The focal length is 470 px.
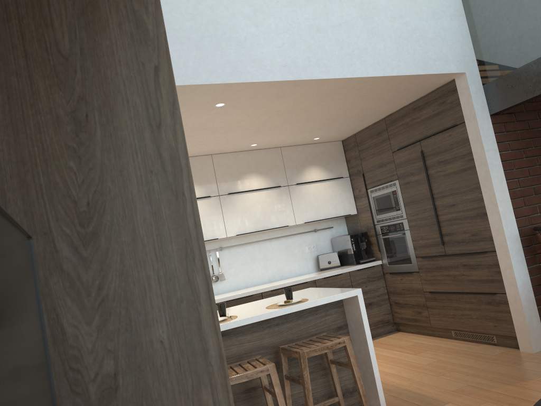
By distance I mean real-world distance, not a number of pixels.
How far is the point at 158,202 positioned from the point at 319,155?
17.4 ft

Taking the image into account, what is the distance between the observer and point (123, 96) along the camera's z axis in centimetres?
56

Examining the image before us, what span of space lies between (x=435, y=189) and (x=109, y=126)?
14.4 feet

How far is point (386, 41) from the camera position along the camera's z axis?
12.3 feet

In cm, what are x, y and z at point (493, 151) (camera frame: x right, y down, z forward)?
(191, -44, 400)

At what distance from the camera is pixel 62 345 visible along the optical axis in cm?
50

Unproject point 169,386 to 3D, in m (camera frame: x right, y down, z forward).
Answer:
(-0.11, 0.21, 0.53)

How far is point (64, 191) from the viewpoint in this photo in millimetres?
521

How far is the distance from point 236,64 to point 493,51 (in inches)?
89.8

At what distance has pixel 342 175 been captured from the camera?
230 inches

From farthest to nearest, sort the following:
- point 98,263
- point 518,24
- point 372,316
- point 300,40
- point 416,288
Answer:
point 372,316 → point 416,288 → point 518,24 → point 300,40 → point 98,263

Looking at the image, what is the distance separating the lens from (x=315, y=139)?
5.54 m

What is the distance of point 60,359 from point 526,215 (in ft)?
14.1

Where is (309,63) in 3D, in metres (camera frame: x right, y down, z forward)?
(0.29, -1.02, 3.45)

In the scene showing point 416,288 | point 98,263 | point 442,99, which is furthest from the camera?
point 416,288

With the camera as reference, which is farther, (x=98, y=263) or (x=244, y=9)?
(x=244, y=9)

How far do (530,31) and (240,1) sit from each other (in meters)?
2.27

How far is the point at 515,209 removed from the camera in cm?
400

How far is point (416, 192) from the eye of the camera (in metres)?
4.81

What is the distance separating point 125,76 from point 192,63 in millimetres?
2671

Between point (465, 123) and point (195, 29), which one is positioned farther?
point (465, 123)

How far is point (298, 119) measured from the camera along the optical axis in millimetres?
4503

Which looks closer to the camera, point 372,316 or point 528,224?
point 528,224
